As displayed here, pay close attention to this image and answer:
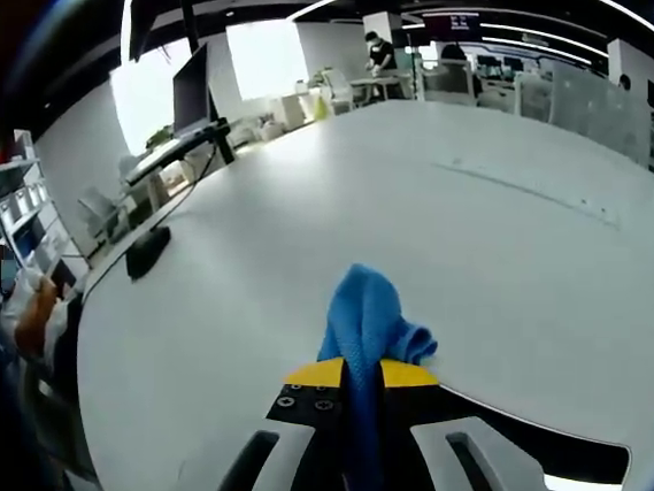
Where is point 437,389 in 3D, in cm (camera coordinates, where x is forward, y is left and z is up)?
(7.4, -4.1, -5.5)

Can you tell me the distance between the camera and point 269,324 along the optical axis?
16.7 centimetres

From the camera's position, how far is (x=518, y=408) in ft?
0.254

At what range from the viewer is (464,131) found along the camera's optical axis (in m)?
0.407

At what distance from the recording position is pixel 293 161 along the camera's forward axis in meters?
0.424

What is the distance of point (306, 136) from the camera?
1.864 ft

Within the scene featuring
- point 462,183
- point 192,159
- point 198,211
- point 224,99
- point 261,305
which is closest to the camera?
point 261,305

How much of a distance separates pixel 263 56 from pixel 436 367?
17.900ft

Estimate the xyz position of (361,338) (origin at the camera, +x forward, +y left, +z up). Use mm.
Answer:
(109, -16, -44)

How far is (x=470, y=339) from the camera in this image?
121 millimetres

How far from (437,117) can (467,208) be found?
17.60 inches

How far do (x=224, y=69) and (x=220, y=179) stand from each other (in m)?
4.768

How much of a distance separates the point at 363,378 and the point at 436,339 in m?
0.061

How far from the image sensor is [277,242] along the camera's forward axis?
243 mm

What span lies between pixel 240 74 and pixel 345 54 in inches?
96.83

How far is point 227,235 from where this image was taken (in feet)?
0.918

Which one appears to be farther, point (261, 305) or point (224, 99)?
point (224, 99)

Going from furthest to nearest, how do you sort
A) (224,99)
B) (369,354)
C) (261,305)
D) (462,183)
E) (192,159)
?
(224,99) > (192,159) > (462,183) > (261,305) > (369,354)

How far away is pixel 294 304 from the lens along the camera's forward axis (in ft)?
0.582

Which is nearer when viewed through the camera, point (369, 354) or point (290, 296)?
point (369, 354)

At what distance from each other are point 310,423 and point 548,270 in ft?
0.661

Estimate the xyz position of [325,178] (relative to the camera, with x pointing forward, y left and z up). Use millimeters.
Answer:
(332, 2, 93)

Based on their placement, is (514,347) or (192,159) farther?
(192,159)
